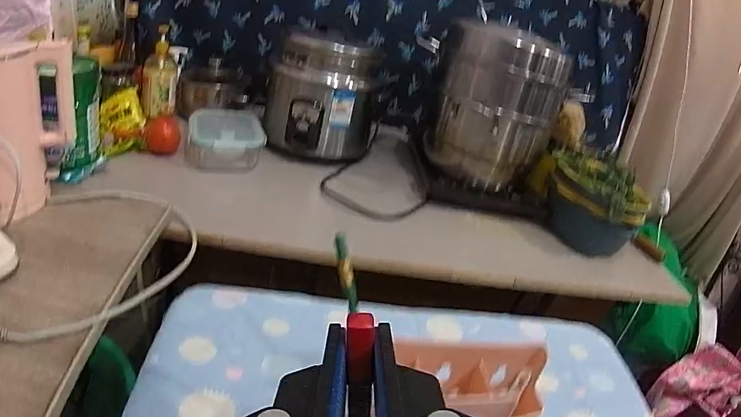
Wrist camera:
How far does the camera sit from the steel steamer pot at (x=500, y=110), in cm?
76.7
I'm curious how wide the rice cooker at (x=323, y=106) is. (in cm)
24.1
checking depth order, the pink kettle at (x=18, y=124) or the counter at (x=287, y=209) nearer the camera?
pink kettle
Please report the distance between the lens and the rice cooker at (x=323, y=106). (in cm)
83.6
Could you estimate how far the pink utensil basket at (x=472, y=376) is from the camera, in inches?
15.2
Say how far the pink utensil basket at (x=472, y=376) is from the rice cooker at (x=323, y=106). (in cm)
61.1
